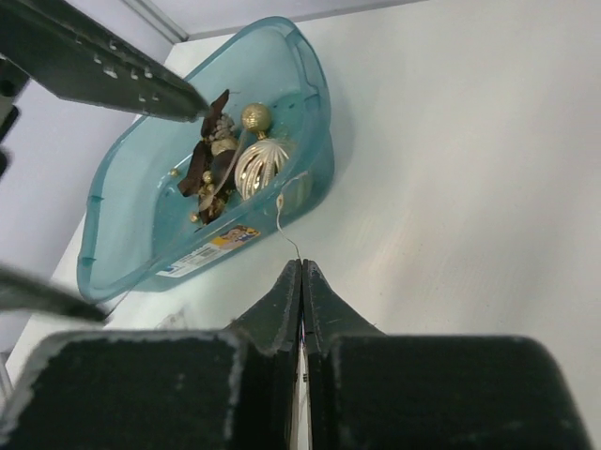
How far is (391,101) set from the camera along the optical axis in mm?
367

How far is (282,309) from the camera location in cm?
9.2

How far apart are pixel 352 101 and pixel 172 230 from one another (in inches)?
11.57

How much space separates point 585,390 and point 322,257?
0.209m

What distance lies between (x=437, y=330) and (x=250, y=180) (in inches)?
7.91

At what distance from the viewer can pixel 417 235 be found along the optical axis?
299 mm

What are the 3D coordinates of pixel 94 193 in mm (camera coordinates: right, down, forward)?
(-292, -47, 506)

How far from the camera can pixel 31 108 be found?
64.0cm

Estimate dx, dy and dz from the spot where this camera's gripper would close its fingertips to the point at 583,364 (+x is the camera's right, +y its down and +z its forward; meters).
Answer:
(0.163, 0.063, 0.061)

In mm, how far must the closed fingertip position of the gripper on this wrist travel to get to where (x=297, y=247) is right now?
218

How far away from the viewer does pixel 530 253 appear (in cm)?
24.7

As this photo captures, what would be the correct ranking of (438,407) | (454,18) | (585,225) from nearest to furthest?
(438,407), (585,225), (454,18)

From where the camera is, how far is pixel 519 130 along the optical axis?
28.2cm

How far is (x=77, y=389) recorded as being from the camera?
3.1cm

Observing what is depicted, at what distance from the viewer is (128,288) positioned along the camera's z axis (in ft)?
1.225

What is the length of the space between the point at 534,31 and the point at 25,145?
2.536ft

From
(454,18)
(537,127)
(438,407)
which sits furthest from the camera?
(454,18)

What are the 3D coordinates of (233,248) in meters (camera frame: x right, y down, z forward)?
(-0.075, 0.023, 0.384)

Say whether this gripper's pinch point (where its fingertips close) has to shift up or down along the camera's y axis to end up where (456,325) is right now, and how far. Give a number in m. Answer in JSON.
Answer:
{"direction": "down", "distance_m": 0.053}

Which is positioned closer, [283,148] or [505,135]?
[505,135]

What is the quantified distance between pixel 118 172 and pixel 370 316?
42.4 centimetres

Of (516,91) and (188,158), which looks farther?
(188,158)

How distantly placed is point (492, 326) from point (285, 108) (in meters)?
0.337

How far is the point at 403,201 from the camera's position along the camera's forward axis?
12.51 inches

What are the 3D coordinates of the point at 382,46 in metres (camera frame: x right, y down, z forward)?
(0.086, -0.200, 0.402)

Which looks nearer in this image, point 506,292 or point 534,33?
point 506,292

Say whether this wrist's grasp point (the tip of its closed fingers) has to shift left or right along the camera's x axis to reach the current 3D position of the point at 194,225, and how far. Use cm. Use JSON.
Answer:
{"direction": "left", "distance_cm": 14.1}
